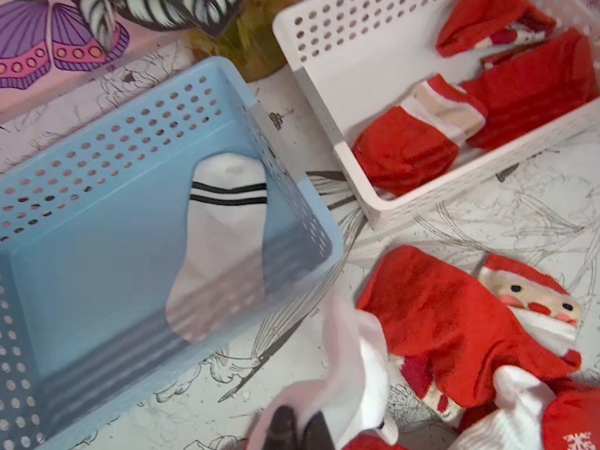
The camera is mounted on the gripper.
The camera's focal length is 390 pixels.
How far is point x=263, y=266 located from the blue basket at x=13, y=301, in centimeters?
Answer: That's roughly 23.9cm.
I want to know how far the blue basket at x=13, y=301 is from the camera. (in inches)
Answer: Its depth is about 14.9in.
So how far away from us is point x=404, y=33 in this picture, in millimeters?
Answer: Its depth is about 436mm.
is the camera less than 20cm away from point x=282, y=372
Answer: No
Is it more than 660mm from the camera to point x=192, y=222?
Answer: No
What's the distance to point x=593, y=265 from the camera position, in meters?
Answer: Depth: 0.348m.
